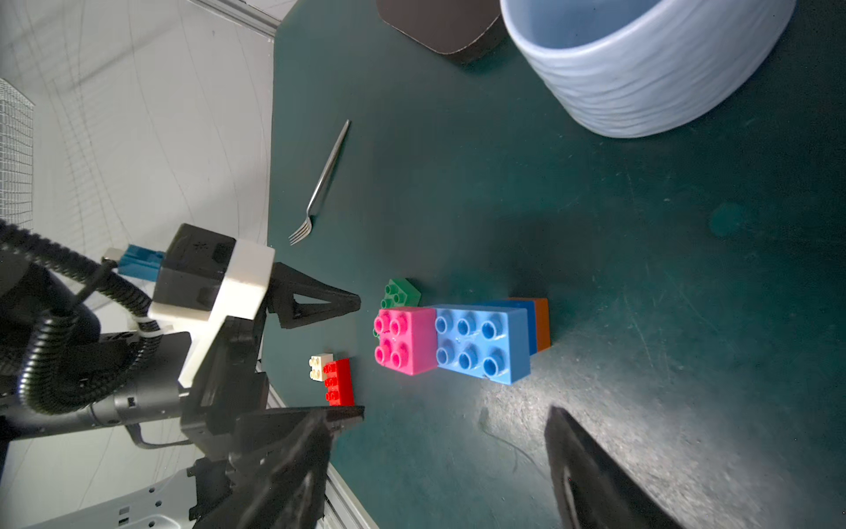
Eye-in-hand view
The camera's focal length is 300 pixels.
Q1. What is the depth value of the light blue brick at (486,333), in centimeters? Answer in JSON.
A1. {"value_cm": 15}

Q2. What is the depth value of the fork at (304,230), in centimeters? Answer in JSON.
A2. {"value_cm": 52}

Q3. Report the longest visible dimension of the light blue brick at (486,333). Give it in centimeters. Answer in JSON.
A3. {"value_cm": 5}

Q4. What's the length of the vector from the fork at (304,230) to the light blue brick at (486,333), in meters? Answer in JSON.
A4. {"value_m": 0.46}

